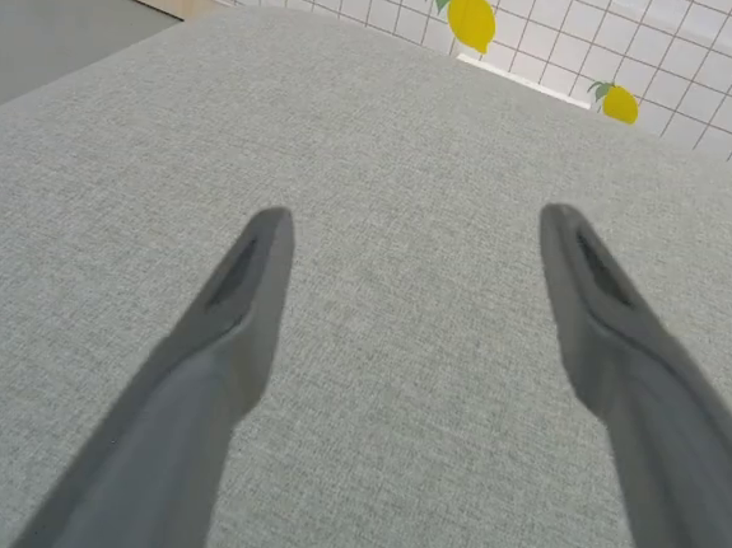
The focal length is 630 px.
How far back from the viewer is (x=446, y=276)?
263 mm

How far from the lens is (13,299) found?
0.226 meters

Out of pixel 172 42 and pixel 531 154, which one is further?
pixel 172 42

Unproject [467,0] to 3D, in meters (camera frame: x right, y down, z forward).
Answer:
(0.153, -0.408, 0.873)

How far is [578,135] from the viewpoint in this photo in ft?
1.237

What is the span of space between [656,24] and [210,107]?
710 millimetres

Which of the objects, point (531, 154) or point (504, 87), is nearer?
point (531, 154)

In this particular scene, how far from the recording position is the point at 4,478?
0.607 feet

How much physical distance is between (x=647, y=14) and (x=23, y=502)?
0.874 metres

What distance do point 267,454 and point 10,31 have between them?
1.126 meters

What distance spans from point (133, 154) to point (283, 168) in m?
0.071

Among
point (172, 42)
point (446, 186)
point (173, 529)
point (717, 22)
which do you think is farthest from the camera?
point (717, 22)

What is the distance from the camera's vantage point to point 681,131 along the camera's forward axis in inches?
33.96

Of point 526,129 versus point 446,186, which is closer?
point 446,186

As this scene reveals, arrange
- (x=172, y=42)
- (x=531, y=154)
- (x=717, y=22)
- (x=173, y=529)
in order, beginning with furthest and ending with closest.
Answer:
1. (x=717, y=22)
2. (x=172, y=42)
3. (x=531, y=154)
4. (x=173, y=529)

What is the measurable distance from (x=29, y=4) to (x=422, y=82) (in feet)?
3.412

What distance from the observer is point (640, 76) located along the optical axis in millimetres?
842

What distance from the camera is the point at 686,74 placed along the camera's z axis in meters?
0.815

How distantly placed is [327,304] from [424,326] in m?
0.038

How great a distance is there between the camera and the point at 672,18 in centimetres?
77.4

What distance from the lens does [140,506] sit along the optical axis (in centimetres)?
6.5

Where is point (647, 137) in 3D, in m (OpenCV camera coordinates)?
(0.193, -0.093, 0.407)

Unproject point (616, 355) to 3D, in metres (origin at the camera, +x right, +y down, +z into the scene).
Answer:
(0.031, 0.010, 0.078)
